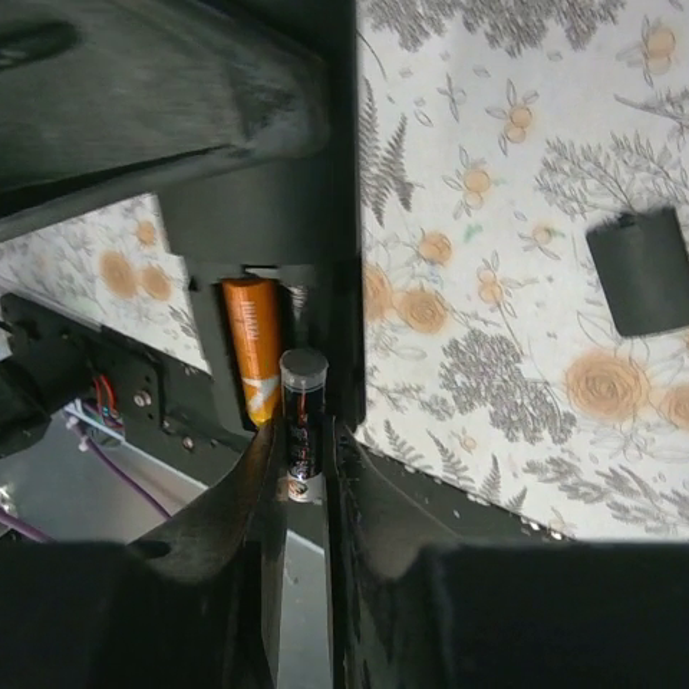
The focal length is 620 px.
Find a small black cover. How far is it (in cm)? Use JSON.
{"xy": [639, 250], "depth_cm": 28.4}
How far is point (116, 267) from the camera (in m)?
0.491
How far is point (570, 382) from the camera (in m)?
0.337
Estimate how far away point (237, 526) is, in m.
0.082
